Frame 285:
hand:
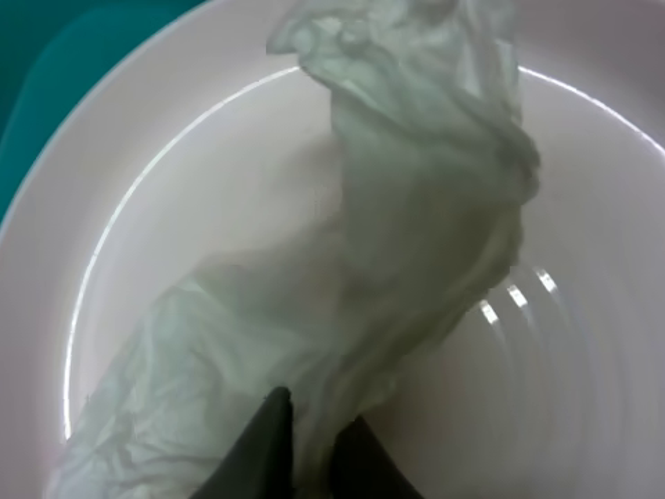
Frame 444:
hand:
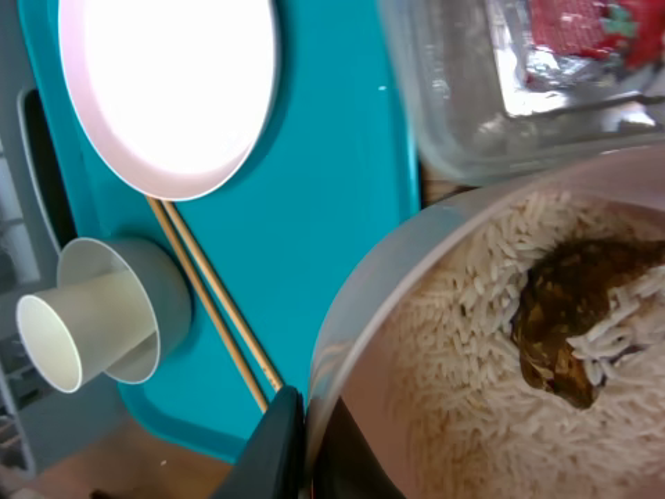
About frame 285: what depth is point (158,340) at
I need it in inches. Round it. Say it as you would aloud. Four inches.
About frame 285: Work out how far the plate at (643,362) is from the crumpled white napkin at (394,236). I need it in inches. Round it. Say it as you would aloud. Two inches.
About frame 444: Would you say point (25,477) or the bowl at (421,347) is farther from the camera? Point (25,477).
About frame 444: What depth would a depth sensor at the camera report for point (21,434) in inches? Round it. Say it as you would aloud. Fourteen inches.
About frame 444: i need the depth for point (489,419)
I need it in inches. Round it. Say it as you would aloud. Five inches.
